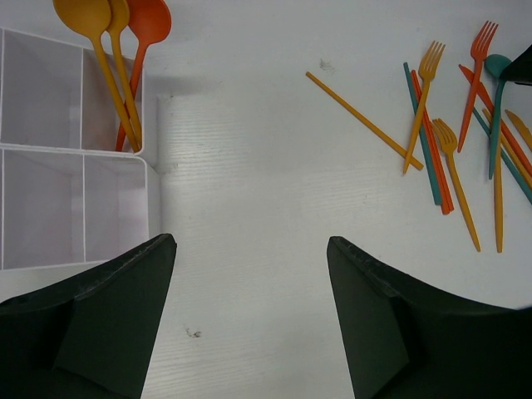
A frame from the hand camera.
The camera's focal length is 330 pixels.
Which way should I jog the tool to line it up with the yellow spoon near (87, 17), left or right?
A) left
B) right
A
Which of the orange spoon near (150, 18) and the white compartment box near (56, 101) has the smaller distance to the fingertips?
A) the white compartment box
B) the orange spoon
B
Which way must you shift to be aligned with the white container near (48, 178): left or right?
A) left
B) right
A
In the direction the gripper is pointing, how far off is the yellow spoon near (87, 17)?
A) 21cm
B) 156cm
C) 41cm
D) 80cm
A
